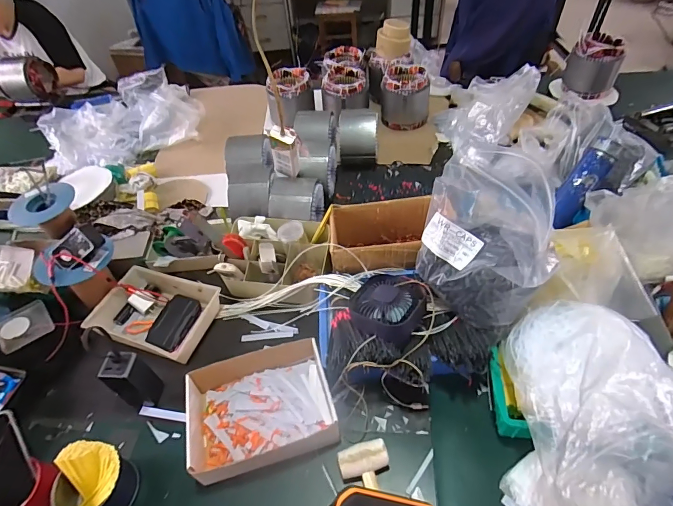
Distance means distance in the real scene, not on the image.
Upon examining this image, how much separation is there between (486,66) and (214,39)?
5.497 ft

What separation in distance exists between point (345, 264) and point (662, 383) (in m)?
0.538

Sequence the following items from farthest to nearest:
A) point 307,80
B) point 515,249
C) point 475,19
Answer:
point 475,19 > point 307,80 > point 515,249

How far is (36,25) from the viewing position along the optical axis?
162.9 centimetres

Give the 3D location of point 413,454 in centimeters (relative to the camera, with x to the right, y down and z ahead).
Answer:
(13.1, 34.2, 66.8)

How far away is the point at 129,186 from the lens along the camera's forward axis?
1.170m

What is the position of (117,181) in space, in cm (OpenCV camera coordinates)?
(-66.2, -21.4, 118.6)

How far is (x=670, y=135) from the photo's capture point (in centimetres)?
120.7

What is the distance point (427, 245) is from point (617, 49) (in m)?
1.170

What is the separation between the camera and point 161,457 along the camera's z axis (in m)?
0.694

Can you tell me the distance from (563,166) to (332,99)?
2.340 ft

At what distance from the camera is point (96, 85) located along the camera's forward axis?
183.4 centimetres

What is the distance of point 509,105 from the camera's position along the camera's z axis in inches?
42.09

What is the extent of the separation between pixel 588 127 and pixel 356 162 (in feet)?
2.106

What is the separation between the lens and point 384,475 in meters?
0.651

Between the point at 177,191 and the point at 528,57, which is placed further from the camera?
the point at 528,57

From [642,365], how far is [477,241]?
27.2 cm

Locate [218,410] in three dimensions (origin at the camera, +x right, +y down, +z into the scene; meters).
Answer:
(-0.218, 0.289, 0.724)

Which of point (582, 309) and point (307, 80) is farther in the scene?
point (307, 80)

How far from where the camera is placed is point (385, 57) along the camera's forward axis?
133.2 cm

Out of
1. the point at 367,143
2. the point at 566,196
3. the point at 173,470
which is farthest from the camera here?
the point at 367,143

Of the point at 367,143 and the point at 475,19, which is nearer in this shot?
the point at 367,143

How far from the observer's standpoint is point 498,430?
67.9 cm
